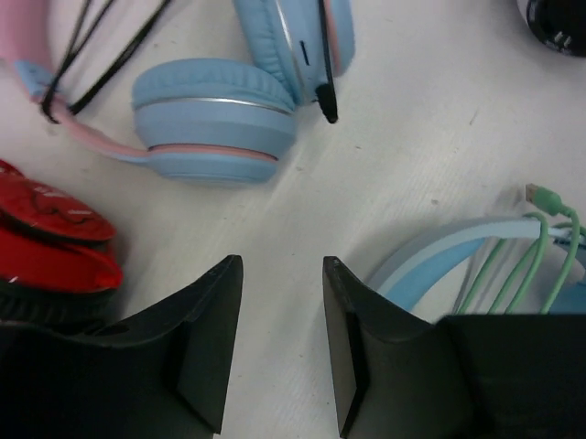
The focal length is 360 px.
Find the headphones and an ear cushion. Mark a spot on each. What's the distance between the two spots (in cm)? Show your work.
Headphones: at (59, 272), depth ≈ 16.0 cm
Ear cushion: at (181, 78), depth ≈ 15.1 cm
Offset across the image ≈ 10.2 cm
Depth offset = 16.0 - 15.1 = 0.9 cm
Distance = sqrt(offset across the image^2 + depth offset^2) = sqrt(10.2^2 + 0.9^2) = 10.2 cm
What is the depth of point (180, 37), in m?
0.220
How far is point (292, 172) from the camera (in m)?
0.232
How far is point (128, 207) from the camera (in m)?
0.227
